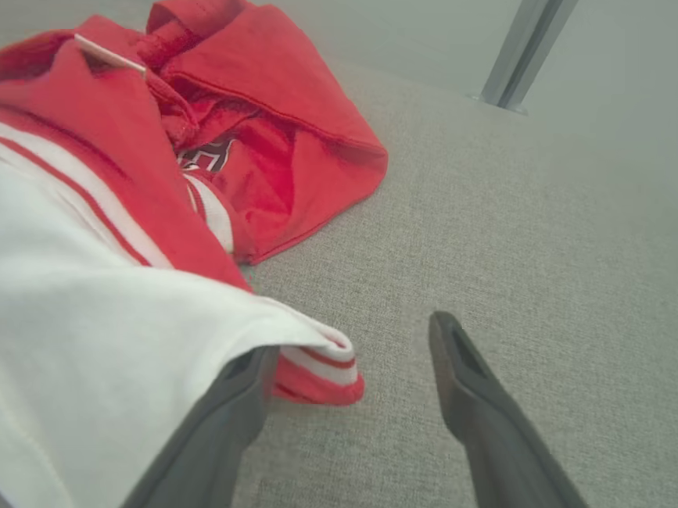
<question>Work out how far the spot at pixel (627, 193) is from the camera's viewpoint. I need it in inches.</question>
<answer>Approximately 11 inches</answer>
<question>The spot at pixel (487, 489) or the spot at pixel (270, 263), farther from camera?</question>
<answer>The spot at pixel (270, 263)</answer>
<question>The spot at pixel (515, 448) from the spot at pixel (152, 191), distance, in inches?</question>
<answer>Approximately 5 inches</answer>
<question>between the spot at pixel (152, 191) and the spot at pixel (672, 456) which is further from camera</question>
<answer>The spot at pixel (672, 456)</answer>
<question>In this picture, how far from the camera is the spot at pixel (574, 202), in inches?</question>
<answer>Approximately 10 inches</answer>
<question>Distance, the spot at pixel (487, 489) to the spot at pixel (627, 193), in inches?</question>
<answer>Approximately 11 inches</answer>
